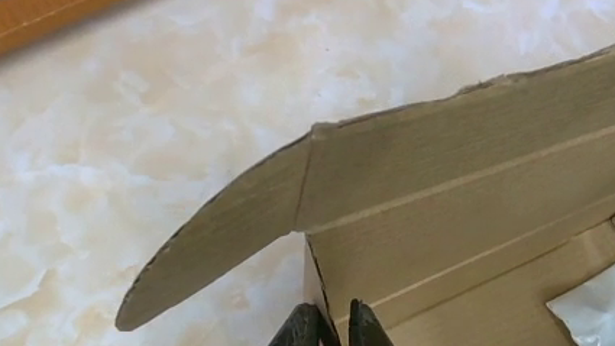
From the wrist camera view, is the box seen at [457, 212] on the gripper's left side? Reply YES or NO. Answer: NO.
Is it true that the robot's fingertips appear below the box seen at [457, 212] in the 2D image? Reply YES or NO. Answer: YES.
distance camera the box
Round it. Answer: Roughly 0.16 meters from the viewpoint.
